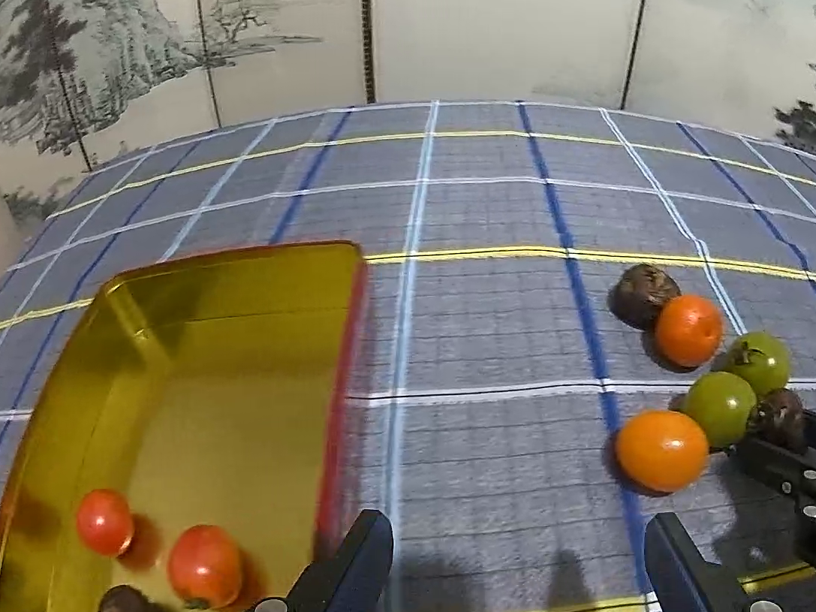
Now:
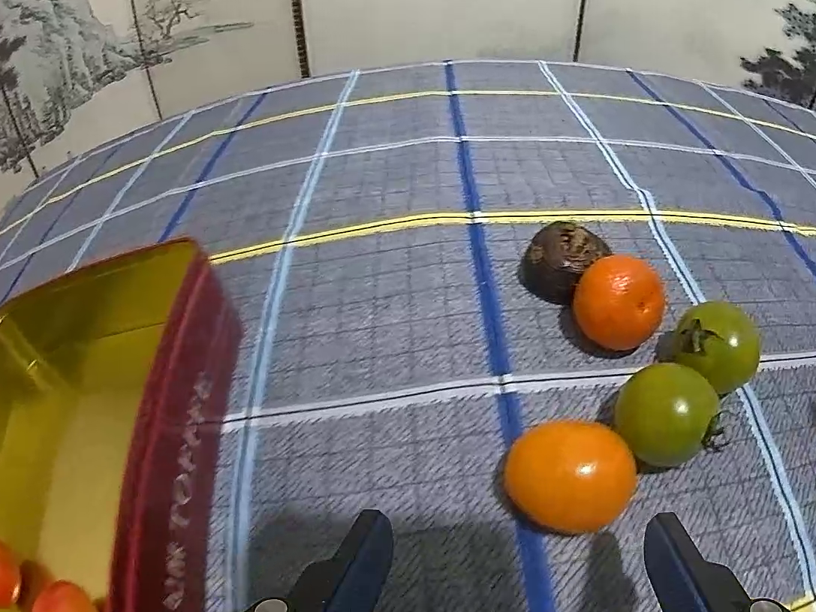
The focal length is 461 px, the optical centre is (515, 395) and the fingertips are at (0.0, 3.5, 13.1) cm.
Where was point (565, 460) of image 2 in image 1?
[657, 438]
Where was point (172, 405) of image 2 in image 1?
[347, 383]
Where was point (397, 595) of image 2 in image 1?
[532, 534]
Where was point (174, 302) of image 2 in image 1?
[350, 296]
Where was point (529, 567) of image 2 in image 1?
[630, 516]
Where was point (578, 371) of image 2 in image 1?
[658, 380]
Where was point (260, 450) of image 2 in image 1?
[409, 423]
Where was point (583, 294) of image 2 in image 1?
[664, 323]
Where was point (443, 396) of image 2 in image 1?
[560, 391]
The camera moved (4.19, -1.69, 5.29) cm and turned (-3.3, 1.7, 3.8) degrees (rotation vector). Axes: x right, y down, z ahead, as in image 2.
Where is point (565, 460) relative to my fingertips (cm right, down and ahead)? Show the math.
In image 1: (657, 438)
Lens distortion: too large to triangulate
Depth by eye ≈ 12.8 cm
Right of the camera = (x - centre x) * depth / focal length = (565 - 515) * 12.8 / 461 = 1.4 cm
Down from the camera = (y - centre y) * depth / focal length = (460 - 395) * 12.8 / 461 = 1.8 cm
Offset = (right, down, depth) - fingertips = (1.4, 1.8, 12.8) - (0.0, 3.5, 13.1) = (1.4, -1.7, -0.3) cm
Would the fingertips close on that exact spot? maybe
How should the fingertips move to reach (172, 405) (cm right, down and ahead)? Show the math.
In image 1: (347, 383)
Lens distortion: too large to triangulate
Depth by eye ≈ 12.0 cm
Right of the camera ≈ -11.2 cm
Down from the camera ≈ 0.3 cm
Offset = (right, down, depth) - fingertips = (-11.2, 0.3, 12.0) - (0.0, 3.5, 13.1) = (-11.2, -3.2, -1.1) cm
Would the fingertips close on that exact spot? no
